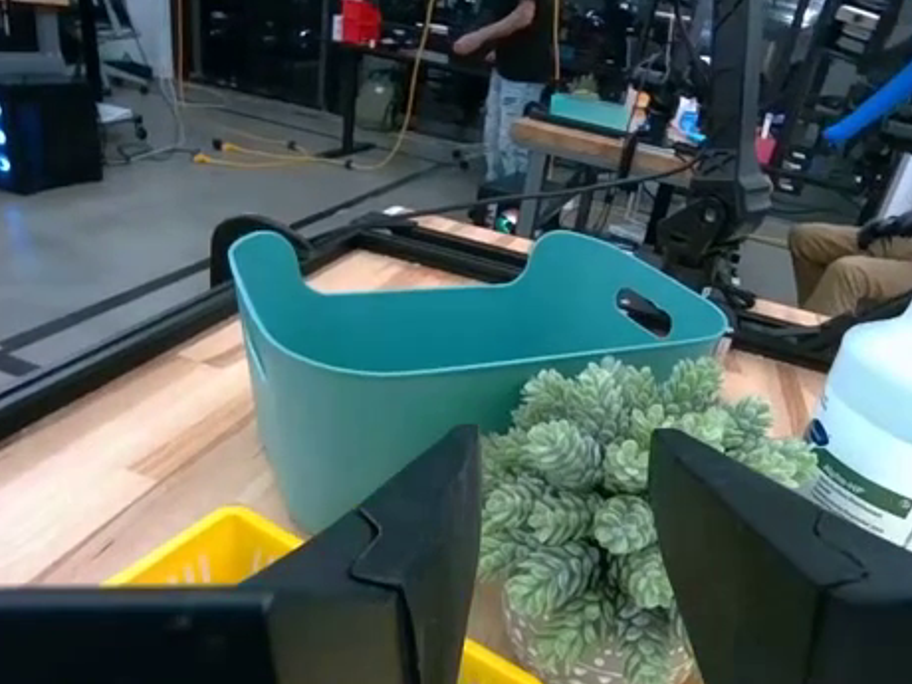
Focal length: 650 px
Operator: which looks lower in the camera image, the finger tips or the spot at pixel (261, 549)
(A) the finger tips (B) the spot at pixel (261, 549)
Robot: (B) the spot at pixel (261, 549)
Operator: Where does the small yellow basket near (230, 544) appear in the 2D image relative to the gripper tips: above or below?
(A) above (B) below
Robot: (B) below
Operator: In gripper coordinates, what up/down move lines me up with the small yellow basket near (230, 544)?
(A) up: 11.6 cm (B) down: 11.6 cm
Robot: (B) down: 11.6 cm
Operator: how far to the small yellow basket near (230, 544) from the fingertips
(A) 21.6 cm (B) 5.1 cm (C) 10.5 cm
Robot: (A) 21.6 cm
